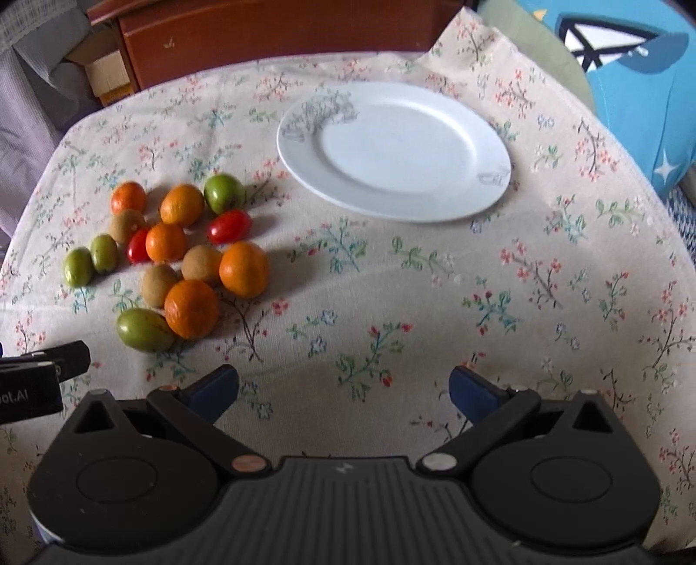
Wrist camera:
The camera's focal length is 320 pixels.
Seen from the camera, pixel <496, 151> lies at a depth of 10.0 in.
The distance from the camera to the tablecloth at <392, 304> is 7.7 in.
Looking through the camera, the round white ceramic plate at <394, 150> is about 10.2 in away.
From the tablecloth at <392, 304> to the round white ceramic plate at <394, 150> it is 5.7 in.
The range from the camera to the fruits at <173, 257> is 7.7 in.
The distance from the camera to pixel <105, 201> comes out to 9.4 in.
Pixel <213, 225> lies at roughly 8.1 in from the camera.
